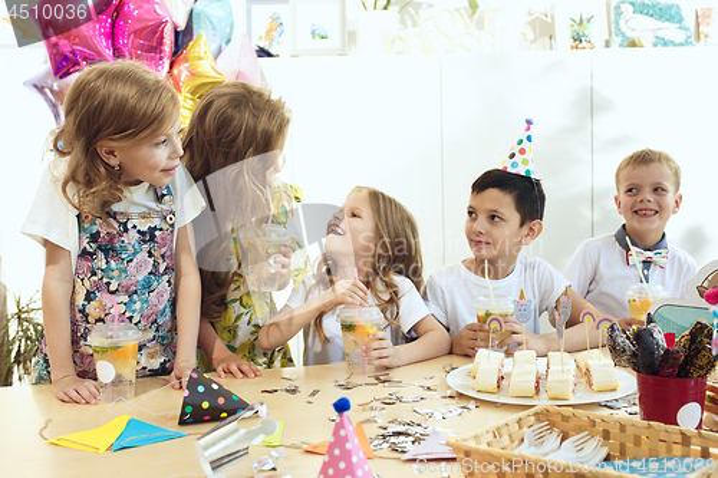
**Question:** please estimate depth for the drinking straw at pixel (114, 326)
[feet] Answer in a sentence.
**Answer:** From the lens, the drinking straw at pixel (114, 326) is about 5.1 feet away.

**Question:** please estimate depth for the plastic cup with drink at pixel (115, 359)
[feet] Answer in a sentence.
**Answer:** From the lens, the plastic cup with drink at pixel (115, 359) is about 5.1 feet away.

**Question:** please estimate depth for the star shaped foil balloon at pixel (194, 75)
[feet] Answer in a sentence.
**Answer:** From the lens, the star shaped foil balloon at pixel (194, 75) is about 8.5 feet away.

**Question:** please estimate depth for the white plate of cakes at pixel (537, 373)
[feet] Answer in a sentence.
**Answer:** From the lens, the white plate of cakes at pixel (537, 373) is about 5.0 feet away.

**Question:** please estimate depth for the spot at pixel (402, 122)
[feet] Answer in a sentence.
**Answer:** From the lens, the spot at pixel (402, 122) is about 10.7 feet away.

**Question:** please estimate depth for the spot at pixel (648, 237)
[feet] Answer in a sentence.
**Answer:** From the lens, the spot at pixel (648, 237) is about 7.5 feet away.

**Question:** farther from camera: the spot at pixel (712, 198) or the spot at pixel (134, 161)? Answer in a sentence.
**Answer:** Out of the spot at pixel (712, 198) and the spot at pixel (134, 161), the one further from the camera is the spot at pixel (712, 198).

